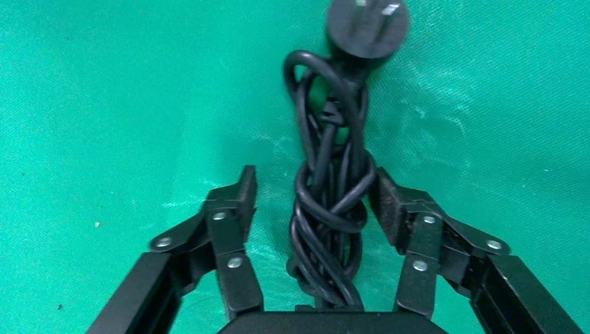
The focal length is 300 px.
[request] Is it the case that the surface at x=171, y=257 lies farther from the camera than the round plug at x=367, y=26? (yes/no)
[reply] no
